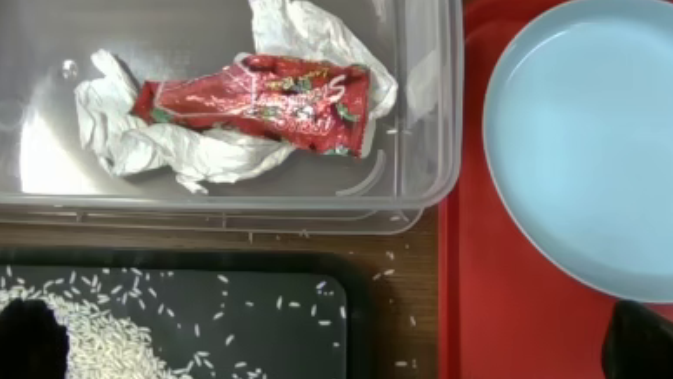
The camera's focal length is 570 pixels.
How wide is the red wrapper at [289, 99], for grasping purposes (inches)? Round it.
Something like 2 inches.
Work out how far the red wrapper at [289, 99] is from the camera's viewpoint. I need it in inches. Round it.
Its depth is about 13 inches.
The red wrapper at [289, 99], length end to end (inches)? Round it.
Best guess, 5 inches.
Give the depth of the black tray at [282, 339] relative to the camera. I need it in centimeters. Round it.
32 centimeters from the camera.
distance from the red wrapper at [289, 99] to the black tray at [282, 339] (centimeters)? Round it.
I get 13 centimeters.
